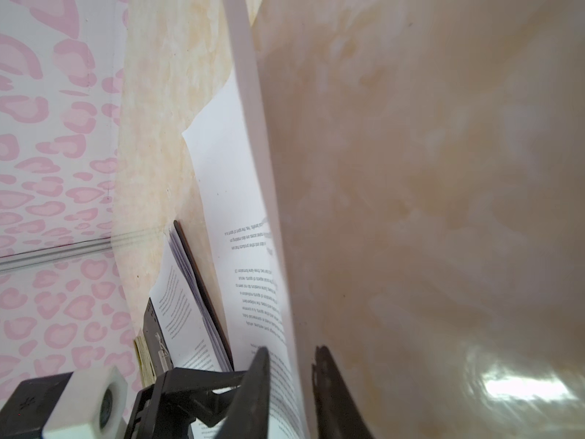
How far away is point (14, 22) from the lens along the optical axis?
307mm

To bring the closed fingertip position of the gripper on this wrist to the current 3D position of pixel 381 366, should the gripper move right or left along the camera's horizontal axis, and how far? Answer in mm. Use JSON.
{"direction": "right", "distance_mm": 46}

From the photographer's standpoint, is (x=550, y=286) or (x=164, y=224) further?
(x=164, y=224)

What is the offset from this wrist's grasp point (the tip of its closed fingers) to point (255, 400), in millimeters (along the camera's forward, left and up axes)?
(-27, 9, 4)

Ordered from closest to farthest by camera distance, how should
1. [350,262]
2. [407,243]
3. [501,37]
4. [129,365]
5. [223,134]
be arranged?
1. [501,37]
2. [407,243]
3. [350,262]
4. [223,134]
5. [129,365]

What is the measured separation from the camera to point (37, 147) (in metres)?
0.460

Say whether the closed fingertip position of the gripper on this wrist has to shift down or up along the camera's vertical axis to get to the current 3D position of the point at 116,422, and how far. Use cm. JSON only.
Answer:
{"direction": "down", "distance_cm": 5.6}

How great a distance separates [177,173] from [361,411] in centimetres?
26.8

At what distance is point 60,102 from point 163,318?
15.09 inches

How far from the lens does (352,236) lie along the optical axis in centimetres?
12.3

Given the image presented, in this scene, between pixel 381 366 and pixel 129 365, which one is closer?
pixel 381 366

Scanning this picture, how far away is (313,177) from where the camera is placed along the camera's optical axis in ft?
0.443

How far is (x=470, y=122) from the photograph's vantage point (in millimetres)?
82

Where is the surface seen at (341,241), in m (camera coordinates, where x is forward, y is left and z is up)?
(0.128, -0.025, -0.011)

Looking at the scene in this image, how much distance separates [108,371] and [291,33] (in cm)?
20.0

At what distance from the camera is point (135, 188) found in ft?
1.442

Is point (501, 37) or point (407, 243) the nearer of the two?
point (501, 37)

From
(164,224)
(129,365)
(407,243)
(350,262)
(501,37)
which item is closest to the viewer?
(501,37)

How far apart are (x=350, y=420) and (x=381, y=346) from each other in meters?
0.068

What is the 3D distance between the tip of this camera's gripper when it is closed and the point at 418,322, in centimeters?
5.8

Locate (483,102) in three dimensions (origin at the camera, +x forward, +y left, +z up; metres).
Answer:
(0.079, -0.061, 0.035)

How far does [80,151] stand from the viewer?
0.509 m

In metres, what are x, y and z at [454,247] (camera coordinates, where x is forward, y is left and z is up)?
(0.091, -0.060, -0.010)

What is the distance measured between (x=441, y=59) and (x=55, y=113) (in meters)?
0.586

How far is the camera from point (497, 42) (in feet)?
0.245

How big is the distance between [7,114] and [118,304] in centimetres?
61.3

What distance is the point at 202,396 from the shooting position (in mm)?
203
